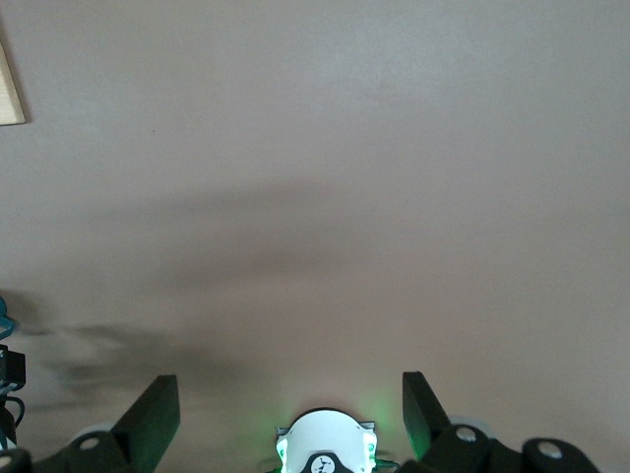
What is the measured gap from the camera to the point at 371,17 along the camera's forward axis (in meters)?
0.51

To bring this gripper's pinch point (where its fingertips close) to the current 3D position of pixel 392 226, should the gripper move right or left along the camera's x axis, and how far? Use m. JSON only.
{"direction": "right", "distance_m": 0.128}

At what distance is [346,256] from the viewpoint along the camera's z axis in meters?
0.61

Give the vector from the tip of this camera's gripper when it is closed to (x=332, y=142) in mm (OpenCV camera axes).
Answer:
(33, -200, 395)

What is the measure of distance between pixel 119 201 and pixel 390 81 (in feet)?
1.46

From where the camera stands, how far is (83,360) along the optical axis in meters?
0.67

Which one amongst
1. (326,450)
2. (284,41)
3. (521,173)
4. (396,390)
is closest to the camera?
(284,41)

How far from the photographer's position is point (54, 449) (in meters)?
0.73

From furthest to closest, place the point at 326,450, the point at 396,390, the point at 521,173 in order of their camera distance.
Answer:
the point at 396,390 → the point at 326,450 → the point at 521,173

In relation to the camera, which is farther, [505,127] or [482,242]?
[482,242]

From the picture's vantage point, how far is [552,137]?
1.816ft

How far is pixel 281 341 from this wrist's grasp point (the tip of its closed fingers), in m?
0.51

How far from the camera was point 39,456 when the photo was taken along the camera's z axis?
74.1 cm

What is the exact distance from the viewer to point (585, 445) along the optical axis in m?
0.72

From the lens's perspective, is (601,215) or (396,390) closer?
(601,215)

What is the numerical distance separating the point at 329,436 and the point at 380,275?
294mm

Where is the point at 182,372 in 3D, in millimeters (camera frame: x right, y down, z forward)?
(-242, 242, 680)

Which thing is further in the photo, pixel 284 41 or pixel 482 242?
pixel 482 242

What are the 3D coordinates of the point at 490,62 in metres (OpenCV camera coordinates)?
(0.241, -0.243, 0.524)

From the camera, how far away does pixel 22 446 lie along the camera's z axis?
2.403ft

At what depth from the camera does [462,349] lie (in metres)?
0.66

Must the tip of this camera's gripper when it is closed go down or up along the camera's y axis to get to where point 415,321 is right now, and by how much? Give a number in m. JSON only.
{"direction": "down", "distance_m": 0.082}

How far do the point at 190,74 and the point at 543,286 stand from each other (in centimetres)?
64.0

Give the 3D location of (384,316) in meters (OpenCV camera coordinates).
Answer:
(0.113, 0.133, 0.643)

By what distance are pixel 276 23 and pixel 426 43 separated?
0.21 metres

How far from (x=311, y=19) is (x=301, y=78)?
76 mm

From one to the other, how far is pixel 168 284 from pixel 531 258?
0.59 m
